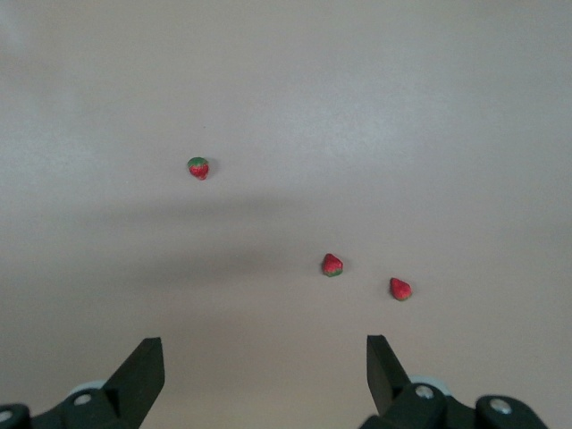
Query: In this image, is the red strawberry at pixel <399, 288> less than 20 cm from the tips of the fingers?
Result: no
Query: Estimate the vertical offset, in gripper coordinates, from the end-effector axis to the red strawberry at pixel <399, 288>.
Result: down 10.4 cm
